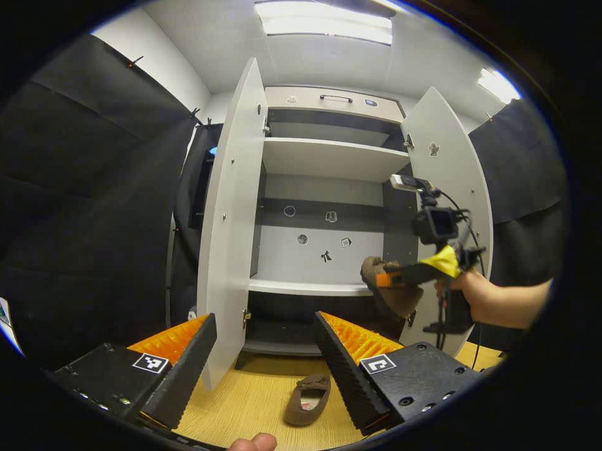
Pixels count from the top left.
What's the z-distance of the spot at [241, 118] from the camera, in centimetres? 30.1 cm
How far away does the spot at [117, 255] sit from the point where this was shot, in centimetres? 59.2 cm
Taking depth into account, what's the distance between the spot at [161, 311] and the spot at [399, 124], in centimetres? 155.5 cm
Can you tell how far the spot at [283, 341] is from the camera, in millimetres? 543 mm
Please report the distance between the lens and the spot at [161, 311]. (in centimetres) 84.9 cm
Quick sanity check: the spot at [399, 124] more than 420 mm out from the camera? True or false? true
